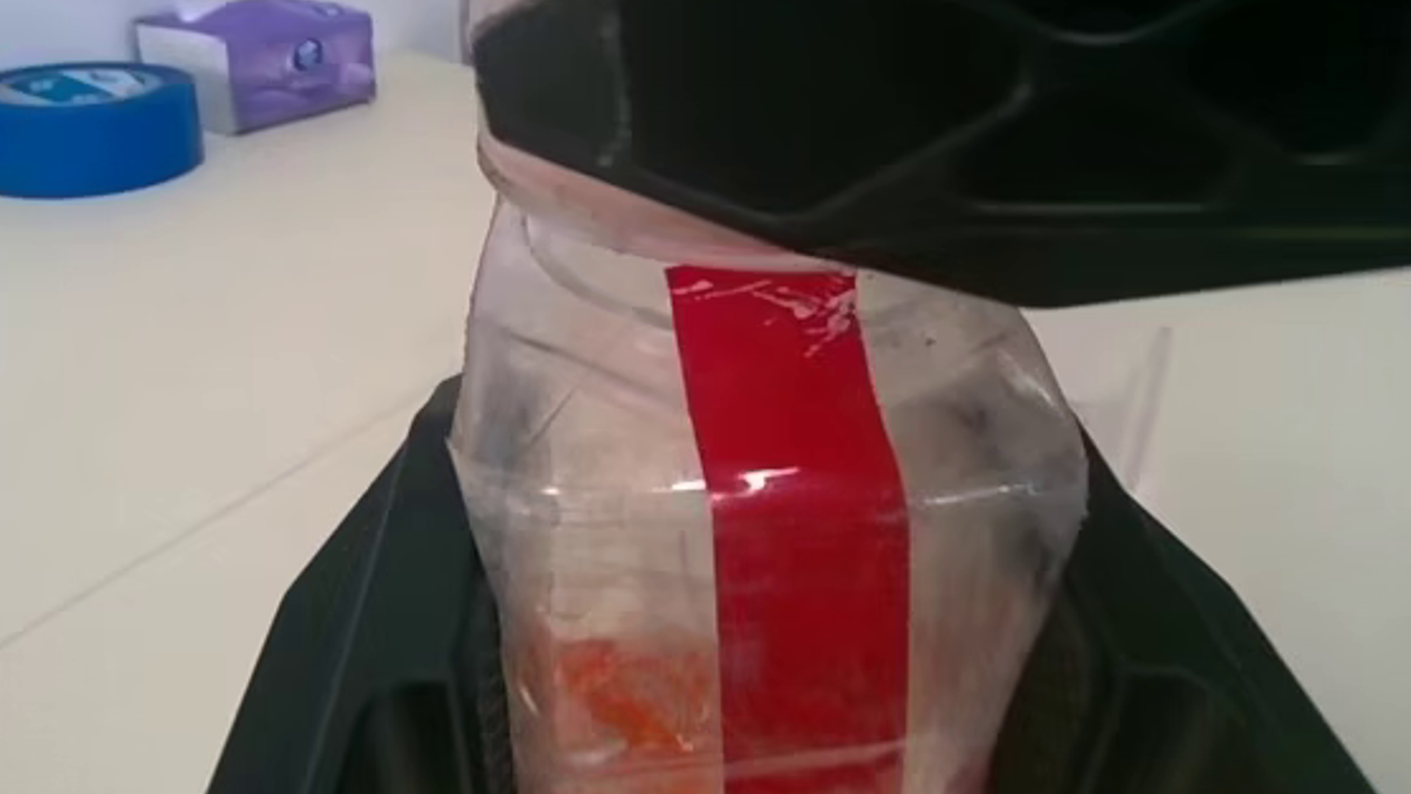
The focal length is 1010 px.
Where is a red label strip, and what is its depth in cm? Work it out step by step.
Pixel: (803, 483)
Endpoints: (720, 585), (907, 567)
Span in pixels = sqrt((907 - 720)**2 + (585 - 567)**2) = 188 px
True span ~ 1.1 cm
Distance from the camera = focal length * true span / span in pixels = 1010 * 1.1 / 188 = 5.9 cm
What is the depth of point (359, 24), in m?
0.658
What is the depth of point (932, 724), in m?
0.063
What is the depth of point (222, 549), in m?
0.269
